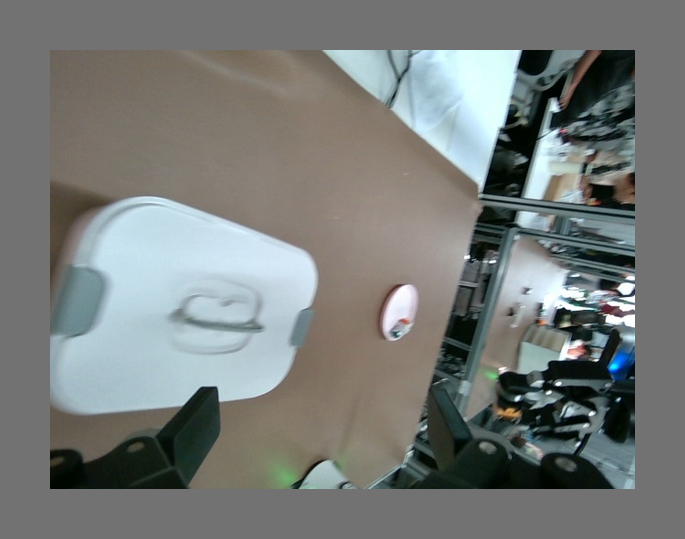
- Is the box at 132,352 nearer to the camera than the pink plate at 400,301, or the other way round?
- The box.
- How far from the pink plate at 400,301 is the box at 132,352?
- 81.7 cm.
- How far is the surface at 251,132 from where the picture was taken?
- 58.9 cm.
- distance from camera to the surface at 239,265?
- 45.2 cm.
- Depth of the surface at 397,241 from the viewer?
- 102.2 cm.
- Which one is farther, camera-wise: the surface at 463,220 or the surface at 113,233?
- The surface at 463,220.
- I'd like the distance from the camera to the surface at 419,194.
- 104.7 cm.
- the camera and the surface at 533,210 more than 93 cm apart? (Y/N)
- Y.
